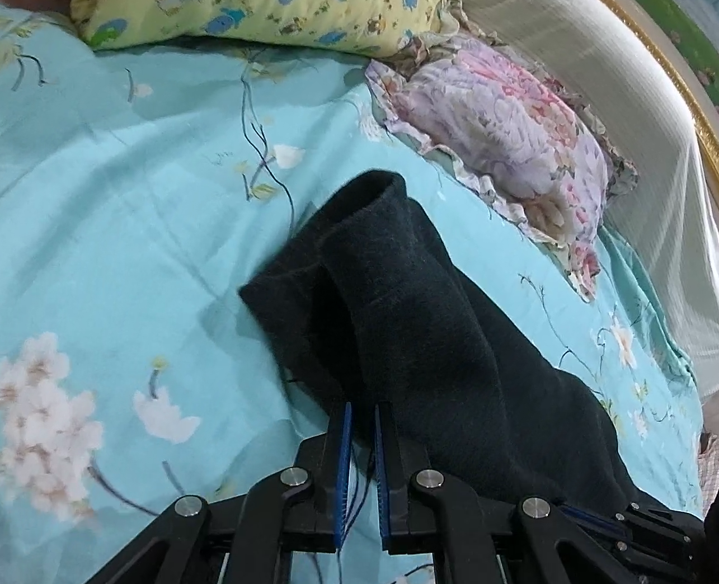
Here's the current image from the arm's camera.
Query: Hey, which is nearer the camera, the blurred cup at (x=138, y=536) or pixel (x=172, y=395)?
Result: I'd need a view that shows the blurred cup, and this one doesn't.
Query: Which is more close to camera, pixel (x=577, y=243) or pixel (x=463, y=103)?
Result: pixel (x=463, y=103)
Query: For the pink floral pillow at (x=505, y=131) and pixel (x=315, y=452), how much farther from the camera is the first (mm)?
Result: ~291 millimetres
